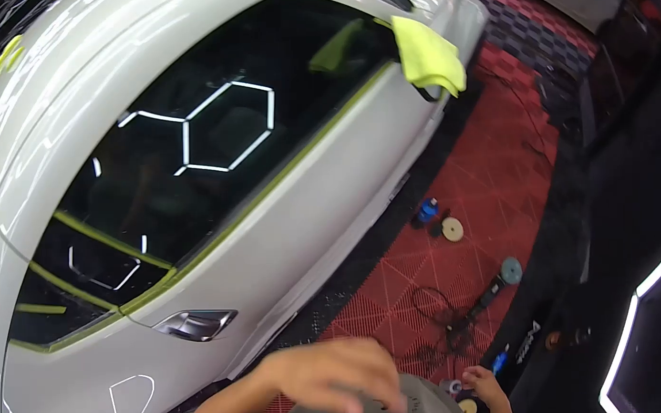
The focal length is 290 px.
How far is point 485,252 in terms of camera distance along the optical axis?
1493 millimetres

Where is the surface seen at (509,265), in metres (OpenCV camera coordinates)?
(0.927, 0.314, 1.286)

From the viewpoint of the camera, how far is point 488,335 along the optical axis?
1300 mm

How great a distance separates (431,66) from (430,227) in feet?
3.60

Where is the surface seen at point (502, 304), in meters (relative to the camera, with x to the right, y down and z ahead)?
(0.951, 0.539, 1.341)

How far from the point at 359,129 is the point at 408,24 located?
31.3 centimetres

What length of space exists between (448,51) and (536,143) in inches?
71.38

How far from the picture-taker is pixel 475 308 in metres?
1.32

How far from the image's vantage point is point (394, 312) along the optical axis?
1.38 metres

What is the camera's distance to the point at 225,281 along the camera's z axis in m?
0.61

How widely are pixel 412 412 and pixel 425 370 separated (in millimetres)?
1198

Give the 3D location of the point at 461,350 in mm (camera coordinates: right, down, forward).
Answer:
(688, 742, 1269)

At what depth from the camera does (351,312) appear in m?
1.41

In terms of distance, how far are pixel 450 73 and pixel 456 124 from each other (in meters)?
1.41

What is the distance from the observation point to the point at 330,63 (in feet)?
2.56

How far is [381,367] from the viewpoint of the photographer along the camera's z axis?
21.8 centimetres

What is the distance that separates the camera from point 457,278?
1.43 meters

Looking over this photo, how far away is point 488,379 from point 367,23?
966mm
